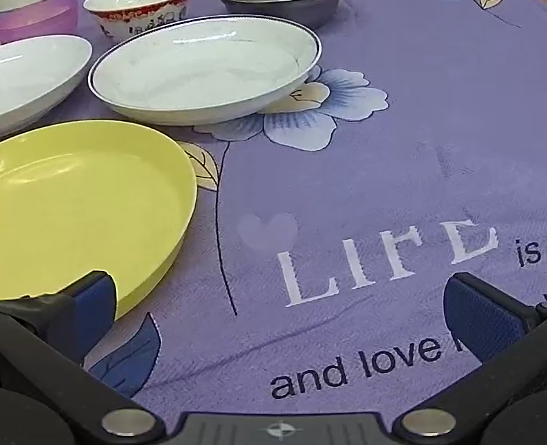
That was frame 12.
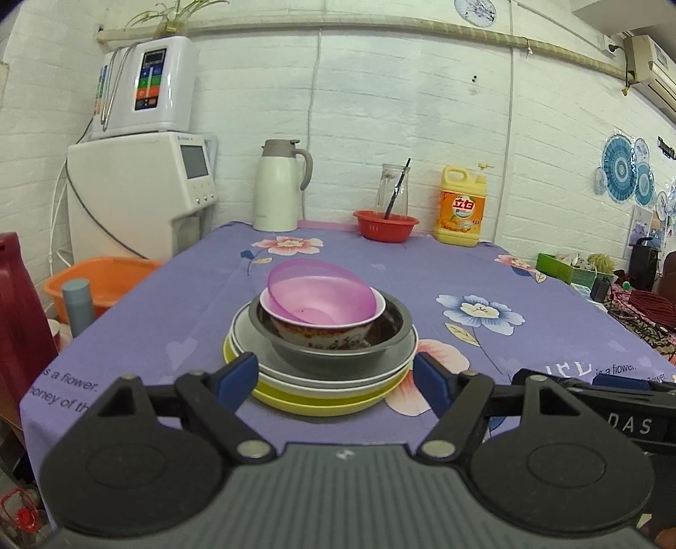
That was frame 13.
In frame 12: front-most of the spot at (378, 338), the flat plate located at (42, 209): The spot at (378, 338).
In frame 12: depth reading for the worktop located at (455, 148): 29.2 centimeters.
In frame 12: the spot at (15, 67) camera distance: 43.5 centimeters.
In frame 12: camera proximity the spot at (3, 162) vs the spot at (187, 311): The spot at (187, 311).
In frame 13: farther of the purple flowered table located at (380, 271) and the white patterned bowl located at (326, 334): The purple flowered table.
